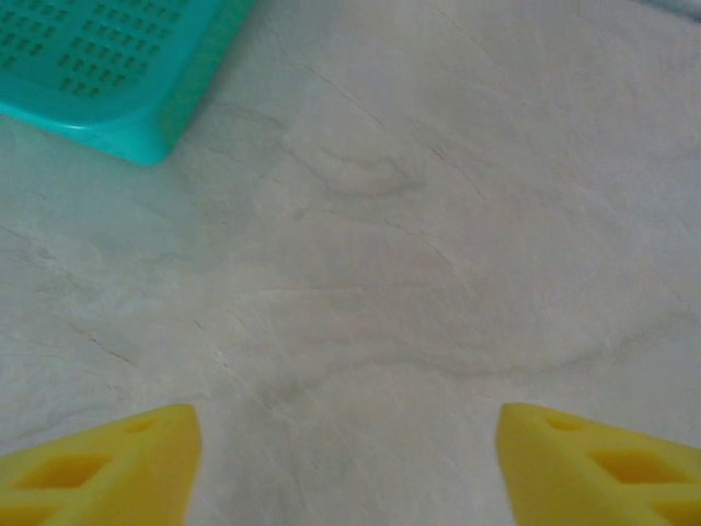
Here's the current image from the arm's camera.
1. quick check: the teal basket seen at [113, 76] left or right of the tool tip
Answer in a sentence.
For the teal basket, it's left.
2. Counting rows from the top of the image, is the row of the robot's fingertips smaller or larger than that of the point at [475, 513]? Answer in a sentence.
The row number is smaller for the robot's fingertips.
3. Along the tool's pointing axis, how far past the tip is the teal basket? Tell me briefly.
8.9 in more.
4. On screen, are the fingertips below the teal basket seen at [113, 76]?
Yes.
